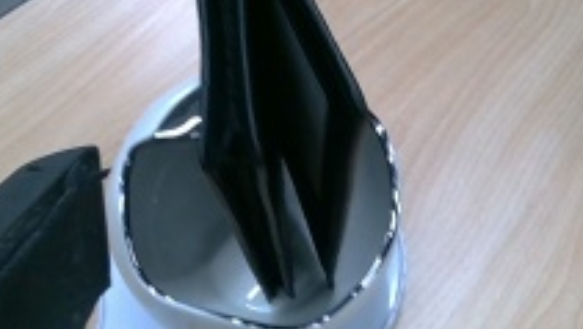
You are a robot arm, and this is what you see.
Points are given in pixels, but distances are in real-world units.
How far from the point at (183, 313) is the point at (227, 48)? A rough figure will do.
12 cm.

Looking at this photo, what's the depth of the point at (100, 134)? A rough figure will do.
41 cm.

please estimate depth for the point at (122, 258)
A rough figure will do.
25 cm.

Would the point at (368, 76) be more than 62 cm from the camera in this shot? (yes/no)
No.

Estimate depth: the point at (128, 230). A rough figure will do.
24 cm.

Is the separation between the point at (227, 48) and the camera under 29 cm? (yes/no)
Yes.

